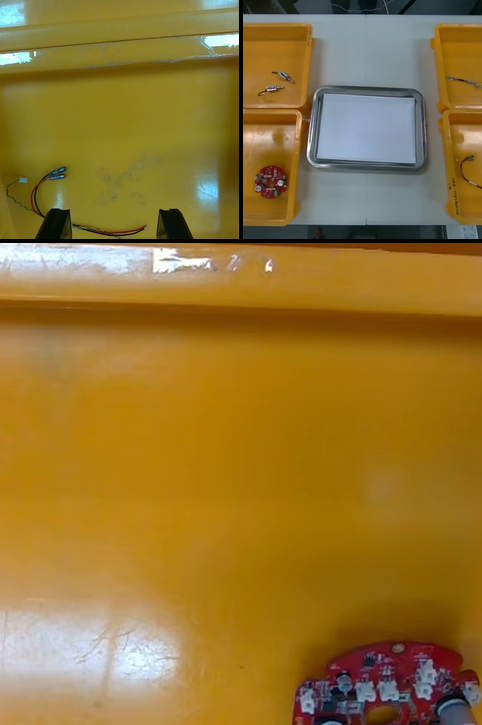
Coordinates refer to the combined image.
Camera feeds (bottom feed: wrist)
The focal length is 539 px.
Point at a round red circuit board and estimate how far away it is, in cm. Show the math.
Location: (389, 695)
Opposite edges: (293, 715), (480, 683)
Span in the image = √((480 − 293)² + (715 − 683)²) = 190 px
Actual span ≈ 9.3 cm
Depth = focal length × actual span / span in the image = 539 × 9.3 / 190 = 26.4 cm
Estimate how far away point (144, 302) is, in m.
0.142
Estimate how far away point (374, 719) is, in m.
0.269
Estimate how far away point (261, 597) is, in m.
0.250
